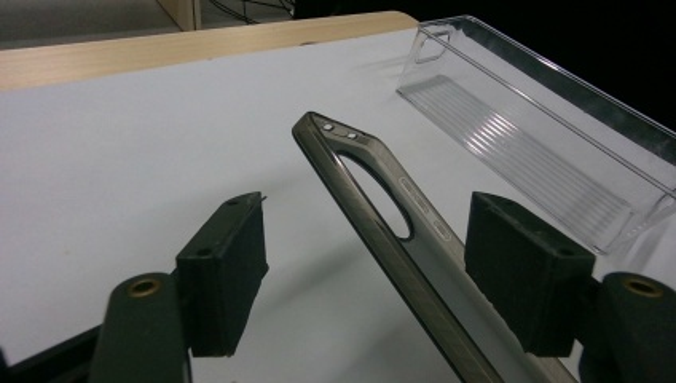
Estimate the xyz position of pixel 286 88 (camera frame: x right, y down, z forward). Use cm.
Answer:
(-5.1, -10.3, 34.4)

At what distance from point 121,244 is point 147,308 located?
0.559 ft

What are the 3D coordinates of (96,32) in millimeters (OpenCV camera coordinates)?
(-1019, -673, 1448)

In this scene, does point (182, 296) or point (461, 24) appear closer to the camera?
point (182, 296)

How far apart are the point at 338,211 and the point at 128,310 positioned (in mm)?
201

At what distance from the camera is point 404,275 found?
119 millimetres

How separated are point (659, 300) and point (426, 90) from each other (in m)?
0.33

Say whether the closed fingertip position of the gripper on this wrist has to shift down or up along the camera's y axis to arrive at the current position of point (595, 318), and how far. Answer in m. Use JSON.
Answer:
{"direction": "down", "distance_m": 0.018}

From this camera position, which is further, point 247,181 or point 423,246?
point 247,181

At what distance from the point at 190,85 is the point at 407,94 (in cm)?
21.9

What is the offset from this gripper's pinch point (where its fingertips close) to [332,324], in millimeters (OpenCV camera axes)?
(-13, 69, 87)

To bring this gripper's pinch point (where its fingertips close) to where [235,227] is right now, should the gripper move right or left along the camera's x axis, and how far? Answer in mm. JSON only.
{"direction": "left", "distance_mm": 33}

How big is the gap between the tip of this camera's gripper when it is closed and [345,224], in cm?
13.8

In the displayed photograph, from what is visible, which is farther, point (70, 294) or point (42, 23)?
point (42, 23)

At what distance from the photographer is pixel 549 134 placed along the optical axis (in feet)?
0.98

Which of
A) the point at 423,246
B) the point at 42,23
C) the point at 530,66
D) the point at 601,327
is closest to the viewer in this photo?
the point at 601,327

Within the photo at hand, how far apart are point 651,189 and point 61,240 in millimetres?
402

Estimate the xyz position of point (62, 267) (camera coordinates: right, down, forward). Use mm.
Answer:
(-150, 41, 187)

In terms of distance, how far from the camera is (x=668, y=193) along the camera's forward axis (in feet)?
0.76

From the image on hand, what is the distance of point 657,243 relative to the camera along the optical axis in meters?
0.31

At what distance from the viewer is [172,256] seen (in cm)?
20.6

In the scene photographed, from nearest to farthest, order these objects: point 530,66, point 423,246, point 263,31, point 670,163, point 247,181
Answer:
1. point 423,246
2. point 247,181
3. point 670,163
4. point 530,66
5. point 263,31

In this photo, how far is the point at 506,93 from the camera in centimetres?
30.6

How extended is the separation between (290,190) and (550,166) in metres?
0.24

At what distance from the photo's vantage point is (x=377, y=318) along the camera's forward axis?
209 mm

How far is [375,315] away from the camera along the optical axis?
0.21 metres

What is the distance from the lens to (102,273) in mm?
189
